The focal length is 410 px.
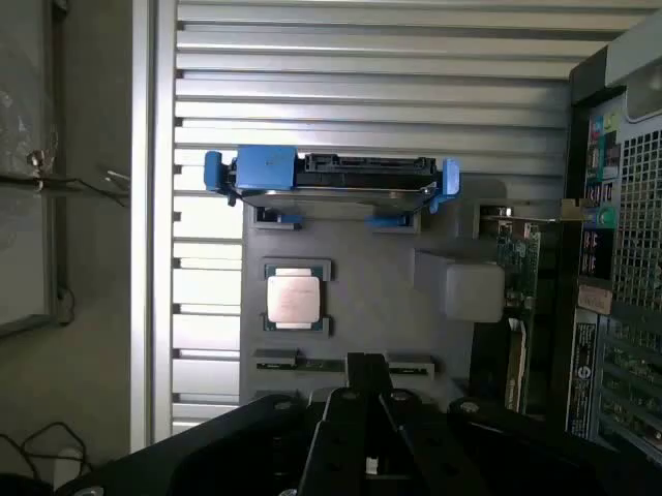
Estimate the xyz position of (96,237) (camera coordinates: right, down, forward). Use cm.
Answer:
(-66.7, -4.5, 115.4)

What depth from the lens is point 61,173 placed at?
1.116 m

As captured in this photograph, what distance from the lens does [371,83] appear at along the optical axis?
339mm

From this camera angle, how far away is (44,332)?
118.1 cm

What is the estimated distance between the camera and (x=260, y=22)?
1.111 ft

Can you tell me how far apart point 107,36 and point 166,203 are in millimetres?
1048

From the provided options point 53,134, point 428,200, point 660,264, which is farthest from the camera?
point 53,134

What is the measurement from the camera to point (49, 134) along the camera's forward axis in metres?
1.043

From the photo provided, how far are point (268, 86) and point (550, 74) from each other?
235mm

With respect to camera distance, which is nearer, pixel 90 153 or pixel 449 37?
pixel 449 37

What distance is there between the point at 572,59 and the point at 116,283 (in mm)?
1187

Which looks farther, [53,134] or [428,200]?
[53,134]

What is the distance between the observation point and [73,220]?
115.4 cm

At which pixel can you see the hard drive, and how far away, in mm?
(332,177), 188 mm

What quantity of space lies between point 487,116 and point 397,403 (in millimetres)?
300

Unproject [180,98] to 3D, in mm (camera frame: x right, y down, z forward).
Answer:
(-128, -132, 346)

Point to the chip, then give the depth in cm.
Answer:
(292, 298), 32.8 cm

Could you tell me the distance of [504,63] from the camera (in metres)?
0.334

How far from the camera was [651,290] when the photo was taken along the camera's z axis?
0.251 meters
